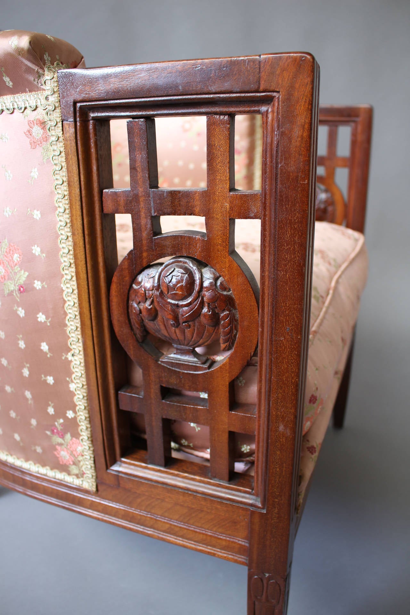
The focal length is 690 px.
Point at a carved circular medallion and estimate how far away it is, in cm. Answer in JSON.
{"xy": [184, 307], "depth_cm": 76.4}
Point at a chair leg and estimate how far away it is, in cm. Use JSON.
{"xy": [343, 392], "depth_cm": 145.1}
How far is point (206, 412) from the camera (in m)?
0.798
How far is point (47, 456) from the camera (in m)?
0.903
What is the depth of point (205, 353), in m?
0.814
